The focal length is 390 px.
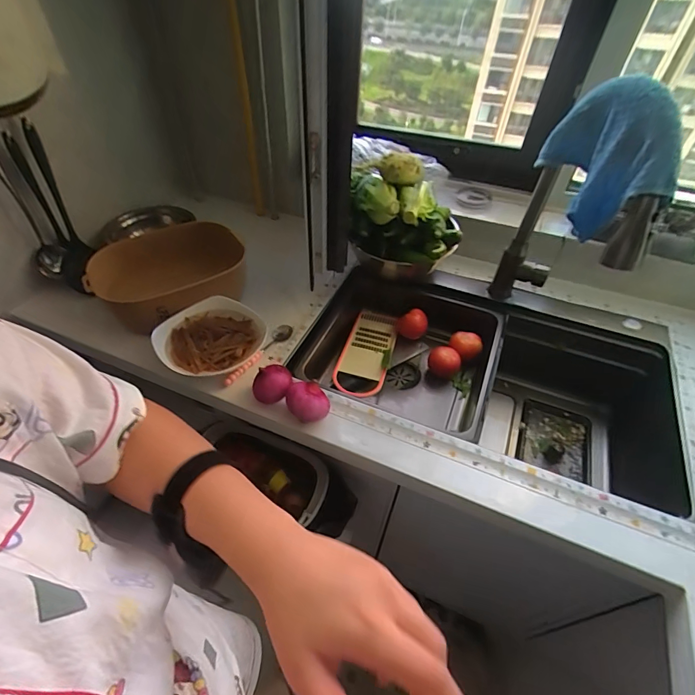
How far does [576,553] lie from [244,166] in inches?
46.22

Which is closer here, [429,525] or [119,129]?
[429,525]

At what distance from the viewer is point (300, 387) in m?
0.605

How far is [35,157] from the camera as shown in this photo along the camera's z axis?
31.81 inches

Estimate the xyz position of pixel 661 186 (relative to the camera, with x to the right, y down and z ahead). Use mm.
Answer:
(424, -214, 568)

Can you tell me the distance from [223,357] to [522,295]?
2.321 ft

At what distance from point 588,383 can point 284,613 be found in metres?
0.931

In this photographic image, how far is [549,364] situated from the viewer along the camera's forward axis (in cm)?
96.5

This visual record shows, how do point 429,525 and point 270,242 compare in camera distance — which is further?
point 270,242

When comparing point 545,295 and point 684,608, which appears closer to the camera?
point 684,608

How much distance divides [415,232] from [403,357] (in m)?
0.267

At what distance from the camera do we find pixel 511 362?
0.992 m

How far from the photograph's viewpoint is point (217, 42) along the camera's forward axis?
3.207 feet

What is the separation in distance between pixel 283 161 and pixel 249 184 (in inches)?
6.49

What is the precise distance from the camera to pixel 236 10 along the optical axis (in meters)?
0.898

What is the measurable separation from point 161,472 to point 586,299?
997 mm

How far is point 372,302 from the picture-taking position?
0.993 meters

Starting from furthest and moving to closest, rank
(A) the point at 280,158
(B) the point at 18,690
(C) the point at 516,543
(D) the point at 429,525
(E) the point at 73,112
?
(E) the point at 73,112 → (A) the point at 280,158 → (D) the point at 429,525 → (C) the point at 516,543 → (B) the point at 18,690

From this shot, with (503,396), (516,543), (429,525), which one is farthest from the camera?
(503,396)

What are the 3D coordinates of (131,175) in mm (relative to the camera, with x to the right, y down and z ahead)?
(-696, -546, 1251)

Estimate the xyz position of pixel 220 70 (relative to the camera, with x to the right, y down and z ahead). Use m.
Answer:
(-0.322, -0.689, 1.008)

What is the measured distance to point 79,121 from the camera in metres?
1.193

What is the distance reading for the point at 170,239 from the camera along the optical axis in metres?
0.910
